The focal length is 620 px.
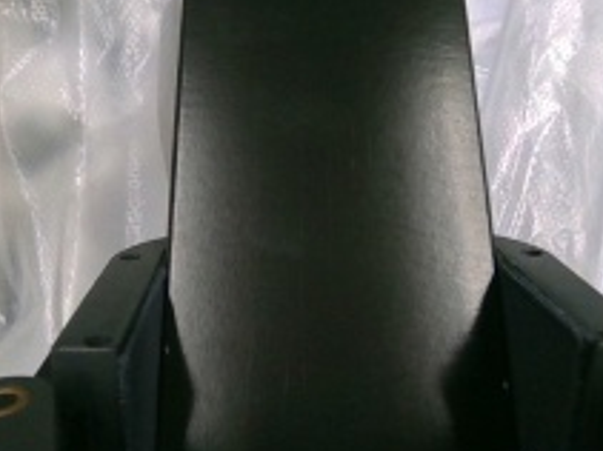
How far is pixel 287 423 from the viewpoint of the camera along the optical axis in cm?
8.3

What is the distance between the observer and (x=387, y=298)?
89mm

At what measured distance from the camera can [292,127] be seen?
0.318 ft

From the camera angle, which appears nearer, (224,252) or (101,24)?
(224,252)

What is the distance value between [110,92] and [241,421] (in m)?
0.100

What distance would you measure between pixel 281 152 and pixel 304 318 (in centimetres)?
2.6

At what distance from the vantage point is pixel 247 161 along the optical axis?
95mm

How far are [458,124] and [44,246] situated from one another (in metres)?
0.093

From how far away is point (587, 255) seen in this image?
146mm

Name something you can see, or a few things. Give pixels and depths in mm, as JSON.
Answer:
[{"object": "box", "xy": [327, 184], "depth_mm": 94}]

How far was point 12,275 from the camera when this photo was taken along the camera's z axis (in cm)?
13.2

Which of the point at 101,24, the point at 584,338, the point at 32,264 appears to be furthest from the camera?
the point at 101,24

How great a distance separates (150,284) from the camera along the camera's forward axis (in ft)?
0.276

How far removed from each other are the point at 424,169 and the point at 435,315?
0.022 meters

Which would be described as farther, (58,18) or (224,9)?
(58,18)

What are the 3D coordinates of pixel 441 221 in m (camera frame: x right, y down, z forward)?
(0.021, -0.001, 0.093)

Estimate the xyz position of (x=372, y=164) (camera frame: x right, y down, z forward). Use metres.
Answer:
(0.011, -0.009, 0.096)

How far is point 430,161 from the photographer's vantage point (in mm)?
96
